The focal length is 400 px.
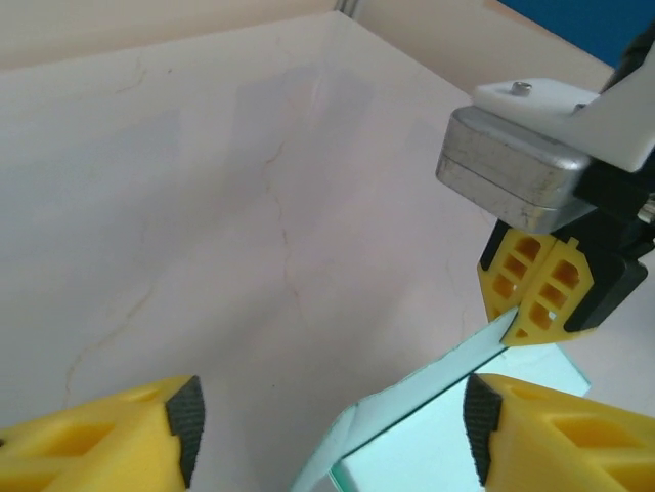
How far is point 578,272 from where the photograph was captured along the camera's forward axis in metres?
0.16

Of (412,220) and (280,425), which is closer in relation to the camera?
(280,425)

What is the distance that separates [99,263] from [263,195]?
0.505ft

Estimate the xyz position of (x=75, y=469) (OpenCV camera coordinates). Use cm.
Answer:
(-3.6, 3.2, 5.7)

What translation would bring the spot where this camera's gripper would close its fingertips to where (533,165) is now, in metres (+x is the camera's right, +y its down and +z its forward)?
(0.053, -0.056, 0.012)

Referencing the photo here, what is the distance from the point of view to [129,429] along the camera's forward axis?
0.220 feet

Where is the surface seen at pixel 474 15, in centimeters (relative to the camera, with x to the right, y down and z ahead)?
(26.0, -40.7, 70.8)

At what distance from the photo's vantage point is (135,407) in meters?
0.07

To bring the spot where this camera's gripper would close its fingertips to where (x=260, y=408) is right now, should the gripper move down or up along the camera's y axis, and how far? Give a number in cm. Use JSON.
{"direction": "down", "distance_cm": 7.0}

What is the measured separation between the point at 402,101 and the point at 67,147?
1.458 ft

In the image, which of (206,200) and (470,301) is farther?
(470,301)

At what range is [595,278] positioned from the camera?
0.506ft

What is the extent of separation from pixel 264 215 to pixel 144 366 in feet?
0.54

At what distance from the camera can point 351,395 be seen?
0.28m

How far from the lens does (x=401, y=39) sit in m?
0.79

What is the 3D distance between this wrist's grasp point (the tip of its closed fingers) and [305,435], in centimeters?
18.7

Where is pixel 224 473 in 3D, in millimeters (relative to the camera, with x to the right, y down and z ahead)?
(-60, 131, 231)

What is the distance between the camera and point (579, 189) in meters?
0.11

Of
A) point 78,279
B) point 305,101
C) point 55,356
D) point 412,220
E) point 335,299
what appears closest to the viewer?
point 55,356

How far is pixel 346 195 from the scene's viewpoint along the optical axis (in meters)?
0.42

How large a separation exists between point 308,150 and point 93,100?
0.22 metres

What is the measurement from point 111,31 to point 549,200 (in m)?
0.52

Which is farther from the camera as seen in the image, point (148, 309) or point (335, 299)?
point (335, 299)

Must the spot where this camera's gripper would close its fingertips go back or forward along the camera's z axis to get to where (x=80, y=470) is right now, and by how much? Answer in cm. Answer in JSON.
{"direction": "back", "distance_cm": 3.7}

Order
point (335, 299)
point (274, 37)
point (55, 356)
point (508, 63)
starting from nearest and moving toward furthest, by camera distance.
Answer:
point (55, 356) < point (335, 299) < point (274, 37) < point (508, 63)

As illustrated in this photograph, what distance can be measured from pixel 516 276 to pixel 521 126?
0.09 meters

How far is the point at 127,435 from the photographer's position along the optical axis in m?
0.07
